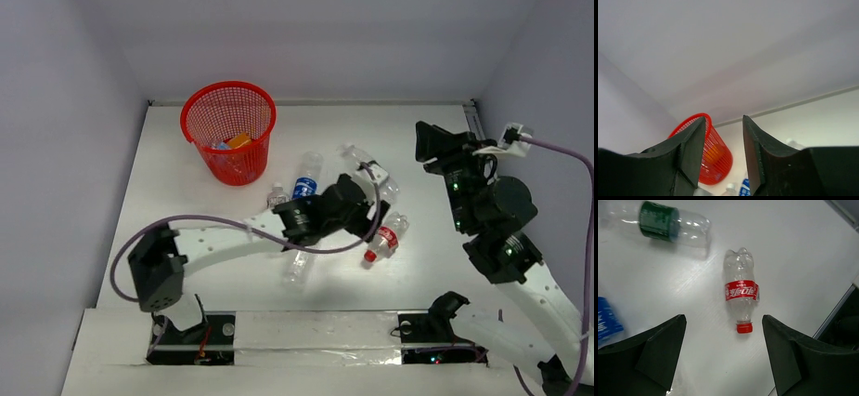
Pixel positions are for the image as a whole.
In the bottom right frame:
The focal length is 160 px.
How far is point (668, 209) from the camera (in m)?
0.281
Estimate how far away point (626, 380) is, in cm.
6.6
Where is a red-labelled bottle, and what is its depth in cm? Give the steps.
Location: (740, 292)
Endpoints: (739, 250), (744, 333)
Apparent size = √((744 - 739)² + (333 - 250)²) = 83 px
Real size ≈ 15.8 cm
Distance = focal length × real size / apparent size = 160 × 15.8 / 83 = 30.5 cm
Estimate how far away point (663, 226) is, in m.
0.281
